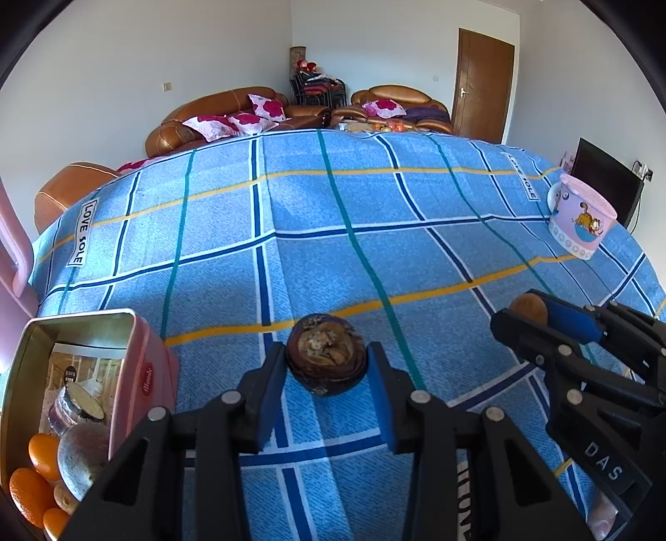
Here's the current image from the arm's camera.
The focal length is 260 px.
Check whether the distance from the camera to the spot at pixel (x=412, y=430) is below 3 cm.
no
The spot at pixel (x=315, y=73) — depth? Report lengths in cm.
275.2 cm
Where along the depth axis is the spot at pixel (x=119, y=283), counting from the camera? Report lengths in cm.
18.3 cm
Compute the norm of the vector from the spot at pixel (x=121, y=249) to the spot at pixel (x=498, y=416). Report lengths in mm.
311 mm
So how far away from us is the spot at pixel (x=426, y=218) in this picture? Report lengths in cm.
23.3 cm
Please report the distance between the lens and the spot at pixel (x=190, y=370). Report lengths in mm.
134 mm
